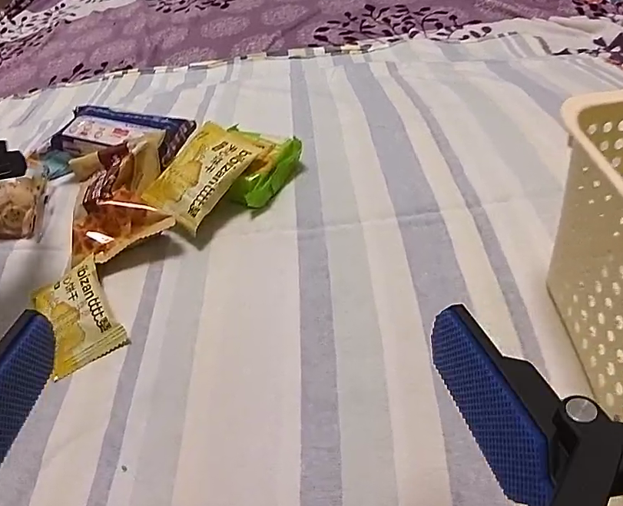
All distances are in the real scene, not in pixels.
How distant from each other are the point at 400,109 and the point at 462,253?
18.6 centimetres

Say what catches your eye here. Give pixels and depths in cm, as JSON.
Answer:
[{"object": "bed", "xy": [322, 399], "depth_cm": 22.0}, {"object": "purple floral sheet", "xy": [284, 8], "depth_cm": 83.6}]

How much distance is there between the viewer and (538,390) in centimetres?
8.3

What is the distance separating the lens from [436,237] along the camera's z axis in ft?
0.932

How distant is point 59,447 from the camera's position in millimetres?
204

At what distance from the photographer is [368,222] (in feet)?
0.985

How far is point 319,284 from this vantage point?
0.888 ft

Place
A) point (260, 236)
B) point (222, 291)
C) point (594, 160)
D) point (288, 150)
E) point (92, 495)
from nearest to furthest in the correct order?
point (594, 160) → point (92, 495) → point (222, 291) → point (260, 236) → point (288, 150)

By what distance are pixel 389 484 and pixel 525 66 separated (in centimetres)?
47.1

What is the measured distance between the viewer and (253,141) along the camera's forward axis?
0.338 metres

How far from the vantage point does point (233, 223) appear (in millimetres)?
315

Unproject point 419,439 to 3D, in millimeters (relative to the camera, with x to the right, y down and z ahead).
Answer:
(51, 86, 201)

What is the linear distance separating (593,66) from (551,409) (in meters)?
0.543

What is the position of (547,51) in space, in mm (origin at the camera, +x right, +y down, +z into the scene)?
(376, -290, 617)

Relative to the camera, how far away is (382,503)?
18.1 centimetres

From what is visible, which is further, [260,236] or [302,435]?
[260,236]

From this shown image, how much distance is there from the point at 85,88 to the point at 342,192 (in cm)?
56.6

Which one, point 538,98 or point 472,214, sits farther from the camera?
point 538,98
